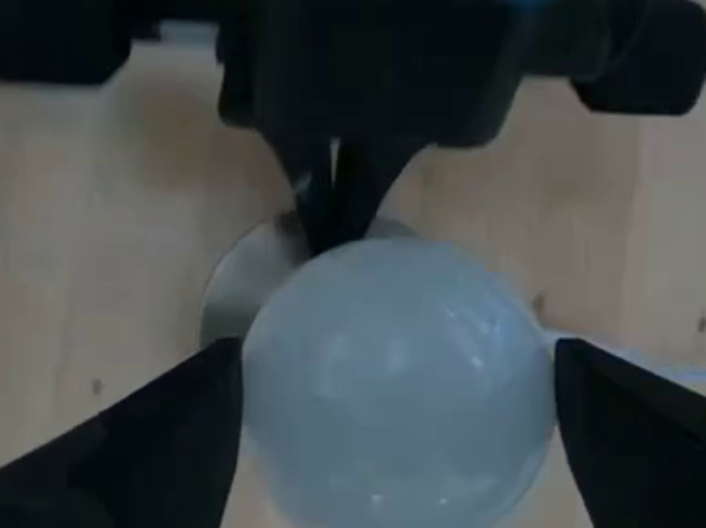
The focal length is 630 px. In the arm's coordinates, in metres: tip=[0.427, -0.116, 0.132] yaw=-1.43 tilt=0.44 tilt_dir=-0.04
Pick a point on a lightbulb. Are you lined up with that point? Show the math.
Lightbulb: pixel (400, 415)
Going straight down, the gripper lands at: (393, 357)
Error right in the picture: about 0.001 m
Error up in the picture: about -0.009 m
Picture right, in the arm's axes = (cos(yaw), sin(yaw)) = (cos(-1.43), sin(-1.43)) = (0.140, -0.990)
Picture up, in the arm's axes = (-sin(yaw), cos(yaw)) = (0.990, 0.140)
Move = error right * picture right + error up * picture up = 0.001 * (0.140, -0.990) + (-0.009) * (0.990, 0.140) = (-0.009, -0.002) m
New position = tip + move = (0.427, -0.116) + (-0.009, -0.002) = (0.418, -0.118) m
Length of the move = sqrt((-0.009)^2 + (-0.002)^2) = 0.009 m
Lined up (within 0.02 m)? 0.009 < 0.02, so yes
